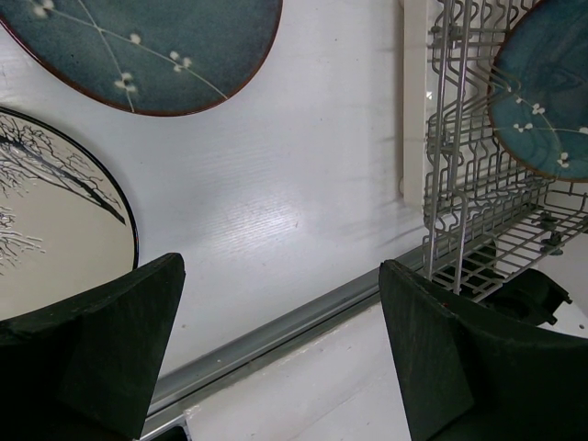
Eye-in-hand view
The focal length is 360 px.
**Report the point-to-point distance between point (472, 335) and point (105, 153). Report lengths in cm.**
29.2 cm

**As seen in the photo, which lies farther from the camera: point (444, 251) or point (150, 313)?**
point (444, 251)

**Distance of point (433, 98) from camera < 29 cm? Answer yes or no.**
no

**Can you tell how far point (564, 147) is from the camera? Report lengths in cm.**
41.6 cm

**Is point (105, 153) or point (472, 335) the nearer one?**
point (472, 335)

